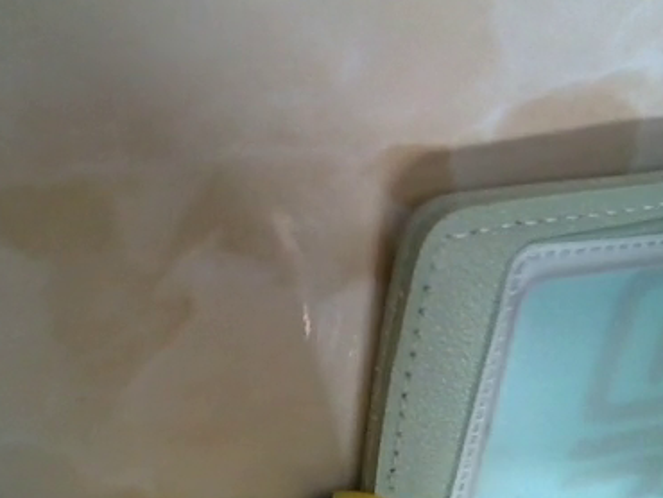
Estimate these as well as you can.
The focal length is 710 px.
which is nearer, the point at (438, 402) or the point at (17, 382) Answer: The point at (17, 382).
Please give distance of the point at (135, 201) from the point at (438, 402). Measure in inches. Answer: 1.7 inches.
Range to the point at (135, 201) (inches)? Answer: 2.1 inches.
Calculate the distance from the point at (531, 18) to the point at (441, 319). Measure in inches. Answer: 1.2 inches.
